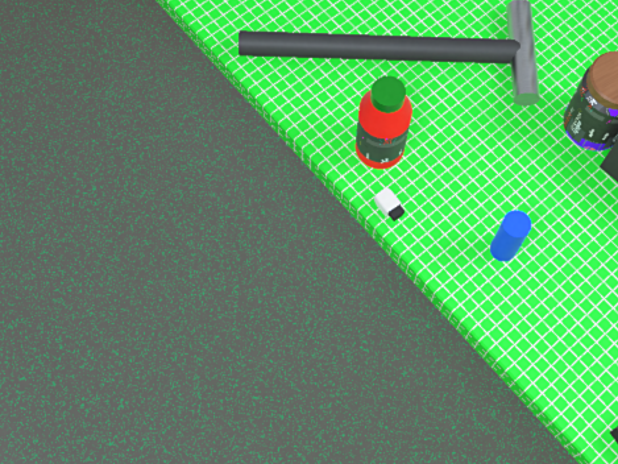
**Question:** The hammer near (415, 49) — depth?
[A] 1.32 m
[B] 0.92 m
**Answer:** [B]

**Question:** The point at (295, 322) — depth?
[A] 3.29 m
[B] 6.99 m
[C] 1.55 m
[D] 14.85 m
**Answer:** [C]

**Question:** The point at (373, 269) — depth?
[A] 1.58 m
[B] 1.01 m
**Answer:** [A]

**Question:** The point at (44, 191) — depth?
[A] 3.24 m
[B] 1.63 m
[C] 12.73 m
[D] 6.42 m
**Answer:** [B]

**Question:** The point at (589, 96) — depth?
[A] 1.52 m
[B] 2.78 m
[C] 0.83 m
**Answer:** [C]

**Question:** The point at (196, 182) — depth?
[A] 1.64 m
[B] 6.38 m
[C] 12.60 m
[D] 3.23 m
**Answer:** [A]

